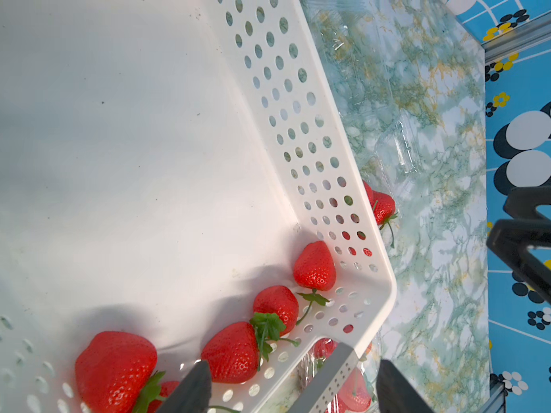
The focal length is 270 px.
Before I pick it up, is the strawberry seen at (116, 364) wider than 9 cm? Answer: no
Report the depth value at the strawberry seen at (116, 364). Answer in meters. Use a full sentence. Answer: The camera is separated from the strawberry seen at (116, 364) by 0.155 m.
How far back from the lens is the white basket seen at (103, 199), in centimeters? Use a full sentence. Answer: In camera coordinates, the white basket seen at (103, 199) has a depth of 17.1 cm.
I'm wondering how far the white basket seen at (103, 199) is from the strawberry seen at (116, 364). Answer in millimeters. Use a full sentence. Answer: Taking depth into account, the strawberry seen at (116, 364) and the white basket seen at (103, 199) are 95 mm apart.
